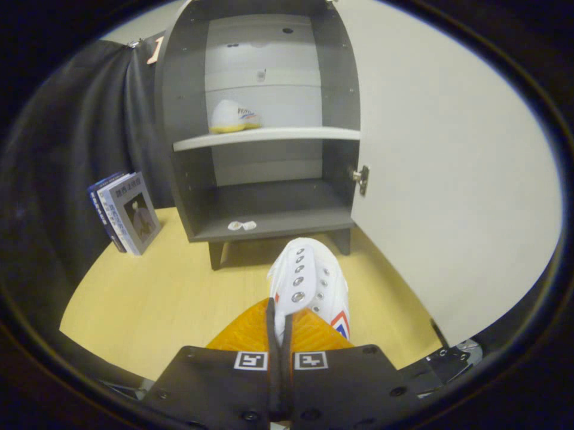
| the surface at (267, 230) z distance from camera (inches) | 14.7 |
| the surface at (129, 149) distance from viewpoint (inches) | 25.7 |
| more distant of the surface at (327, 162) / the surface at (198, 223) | surface at (327, 162) |
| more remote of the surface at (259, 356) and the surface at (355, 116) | surface at (355, 116) |
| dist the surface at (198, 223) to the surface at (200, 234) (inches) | 1.3 |
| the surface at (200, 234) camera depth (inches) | 14.4 |
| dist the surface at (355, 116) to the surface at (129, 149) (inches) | 37.4 |
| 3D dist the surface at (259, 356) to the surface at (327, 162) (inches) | 22.7 |
